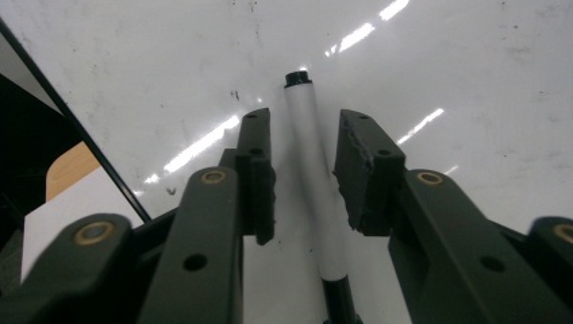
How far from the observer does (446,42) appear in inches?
4.49

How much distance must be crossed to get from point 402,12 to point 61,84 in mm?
130

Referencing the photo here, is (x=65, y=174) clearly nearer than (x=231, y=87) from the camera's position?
No

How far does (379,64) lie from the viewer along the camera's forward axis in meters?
0.113

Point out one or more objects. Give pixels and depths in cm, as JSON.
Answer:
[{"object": "white marker", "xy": [314, 181], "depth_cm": 9.9}, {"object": "board", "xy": [472, 81], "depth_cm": 11.6}]

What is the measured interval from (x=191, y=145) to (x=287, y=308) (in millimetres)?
74

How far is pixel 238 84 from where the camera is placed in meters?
0.110

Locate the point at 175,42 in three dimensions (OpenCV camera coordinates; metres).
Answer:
(-0.041, -0.044, 0.107)

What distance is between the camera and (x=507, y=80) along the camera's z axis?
117 mm

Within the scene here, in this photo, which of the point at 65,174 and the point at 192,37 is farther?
the point at 65,174

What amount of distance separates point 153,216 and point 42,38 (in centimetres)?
7.5

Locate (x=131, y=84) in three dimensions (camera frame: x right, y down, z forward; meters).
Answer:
(-0.057, -0.029, 0.107)

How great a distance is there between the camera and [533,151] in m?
0.119

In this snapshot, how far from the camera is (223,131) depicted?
0.361 feet

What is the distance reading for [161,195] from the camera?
110 millimetres

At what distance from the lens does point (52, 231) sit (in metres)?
0.299

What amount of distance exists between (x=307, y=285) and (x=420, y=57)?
0.100 metres
